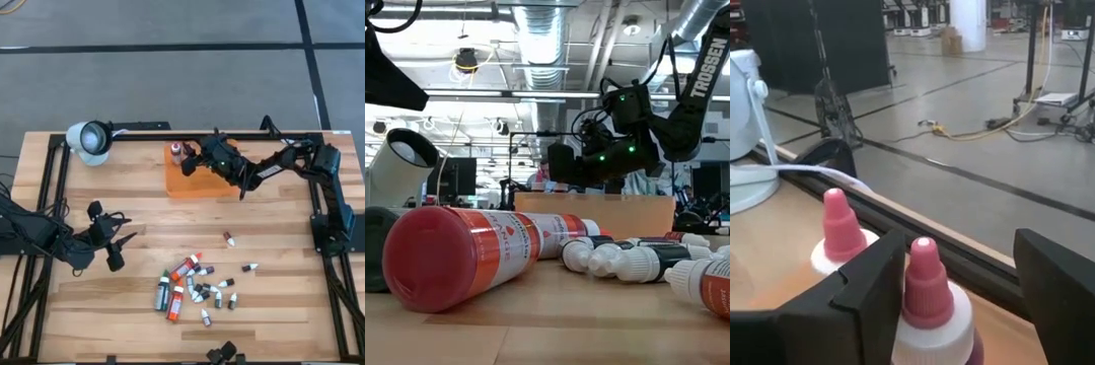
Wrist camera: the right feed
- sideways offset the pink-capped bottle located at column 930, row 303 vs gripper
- left by 0.4 inches
